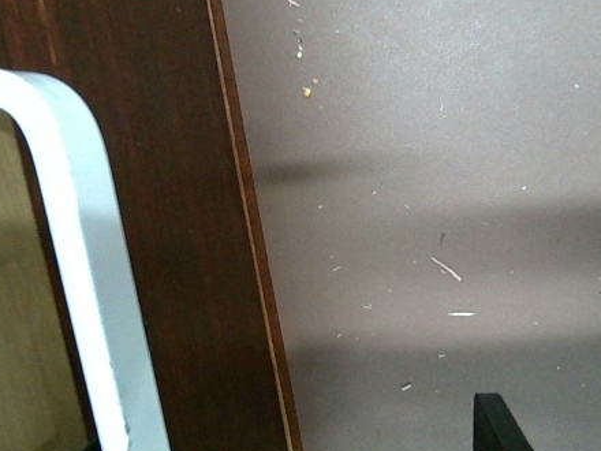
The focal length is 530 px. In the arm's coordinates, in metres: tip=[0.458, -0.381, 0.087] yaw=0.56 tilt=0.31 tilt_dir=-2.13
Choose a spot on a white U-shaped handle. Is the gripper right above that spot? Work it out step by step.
White U-shaped handle: pixel (56, 123)
Spot straight below the gripper: (389, 296)
Offset right in the image: about -0.037 m
Offset up in the image: about 0.092 m
Image right, in the arm's axes = (cos(yaw), sin(yaw)) = (cos(0.56), sin(0.56)) = (0.847, 0.531)
Image up, in the arm's axes = (-sin(yaw), cos(yaw)) = (-0.531, 0.847)
Move = offset right * image right + offset up * image up = -0.037 * (0.847, 0.531) + 0.092 * (-0.531, 0.847) = (-0.080, 0.058) m
Goal = tip + move = (0.458, -0.381) + (-0.080, 0.058) = (0.378, -0.323) m
Distance to move = sqrt((-0.080)^2 + 0.058^2) = 0.099 m
Lined up (within 0.02 m)? 0.099 >= 0.02, so no
